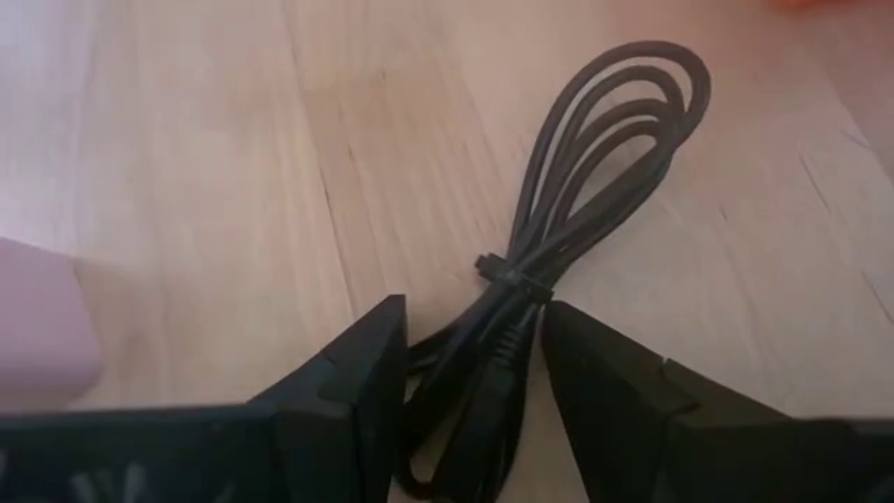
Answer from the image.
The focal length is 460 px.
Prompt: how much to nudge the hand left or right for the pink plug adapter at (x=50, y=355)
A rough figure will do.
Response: 9 centimetres left

